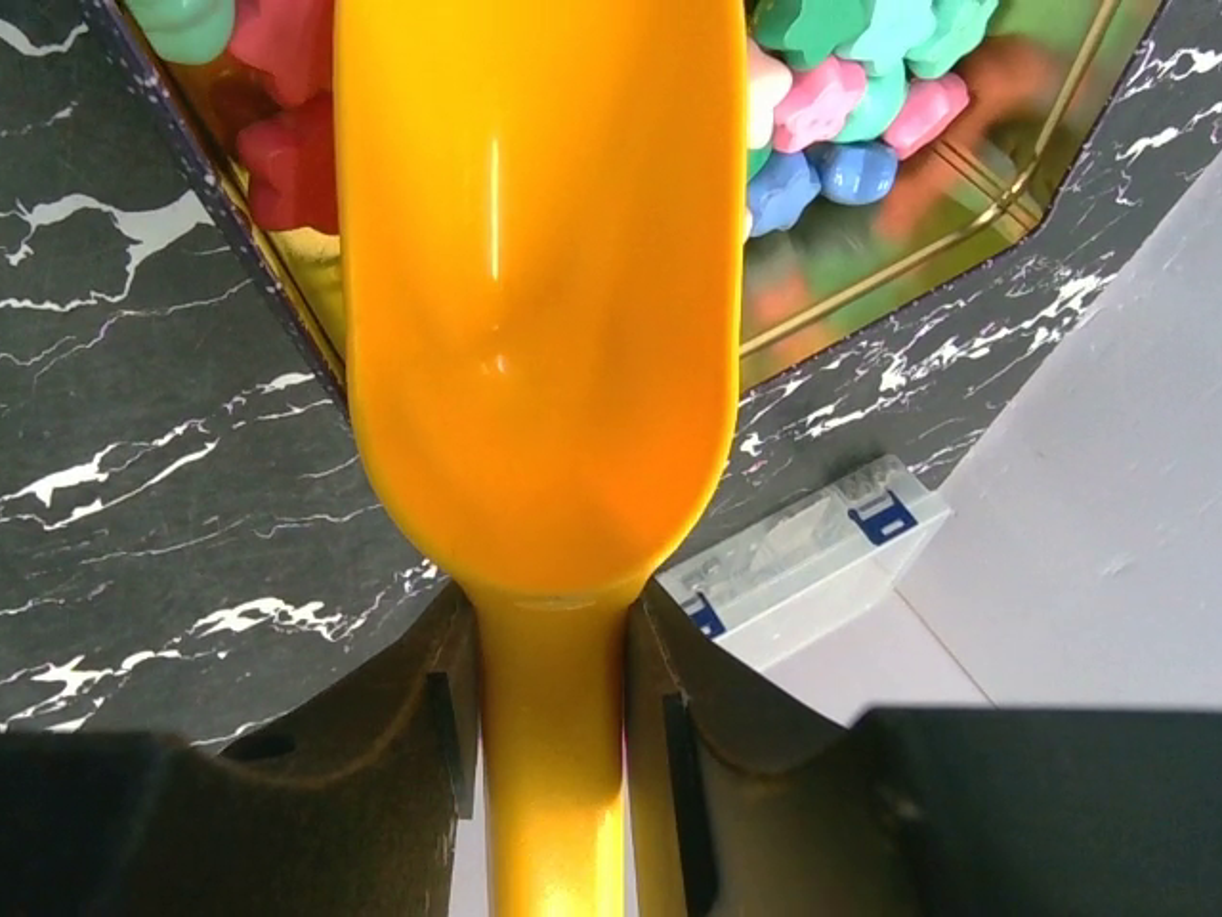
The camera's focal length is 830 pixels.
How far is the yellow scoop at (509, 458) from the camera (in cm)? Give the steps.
Actual size ≈ 5.7 cm
Endpoints: (363, 458), (722, 458)
Apparent size = 722 − 363 = 359 px
Distance from the camera = focal length × actual size / apparent size = 830 × 5.7 / 359 = 13.2 cm
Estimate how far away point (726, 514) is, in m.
0.41
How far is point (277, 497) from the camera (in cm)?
22.7
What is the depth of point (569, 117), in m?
0.14
